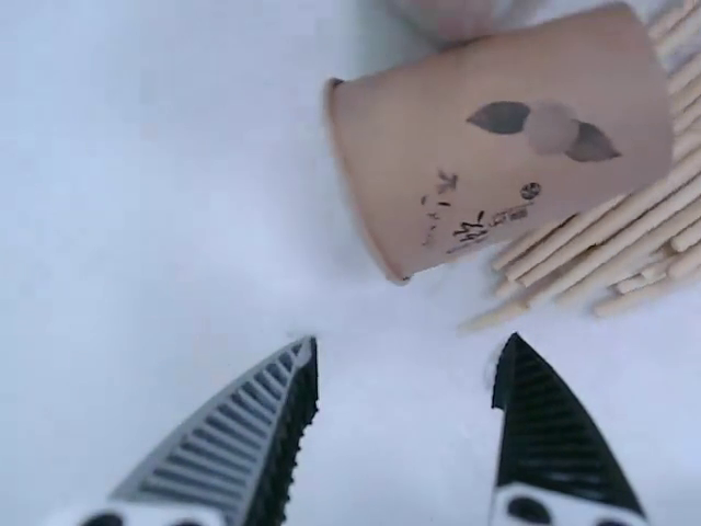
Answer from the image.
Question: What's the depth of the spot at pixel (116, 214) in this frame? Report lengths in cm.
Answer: 26.4 centimeters

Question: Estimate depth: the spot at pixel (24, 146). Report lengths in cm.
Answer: 26.1 centimeters

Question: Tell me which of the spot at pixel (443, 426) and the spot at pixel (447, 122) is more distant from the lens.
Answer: The spot at pixel (443, 426)

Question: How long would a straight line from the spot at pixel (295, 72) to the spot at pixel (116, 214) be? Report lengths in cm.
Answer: 12.3 centimeters

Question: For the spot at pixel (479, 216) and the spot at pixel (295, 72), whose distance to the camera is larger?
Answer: The spot at pixel (295, 72)

